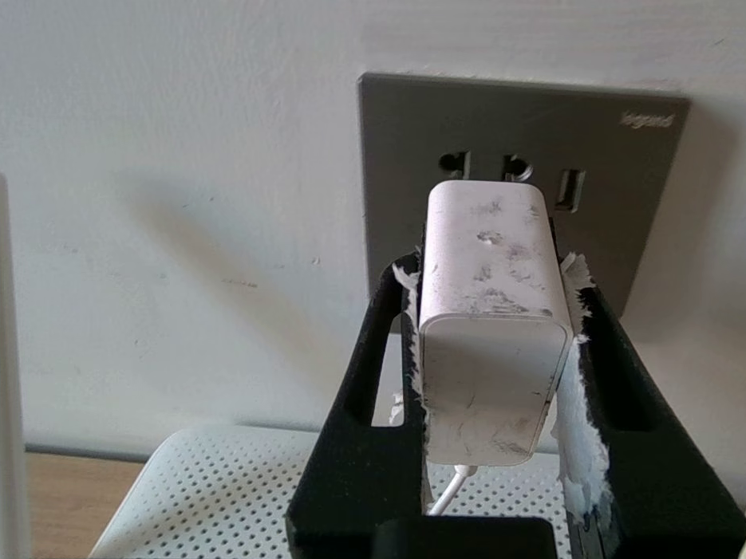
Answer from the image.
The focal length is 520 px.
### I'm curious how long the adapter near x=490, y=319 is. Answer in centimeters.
6.7 cm

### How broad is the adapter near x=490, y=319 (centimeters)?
2.8 cm

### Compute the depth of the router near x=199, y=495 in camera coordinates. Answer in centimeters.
21.6 cm

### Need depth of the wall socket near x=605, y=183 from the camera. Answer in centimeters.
15.9 cm

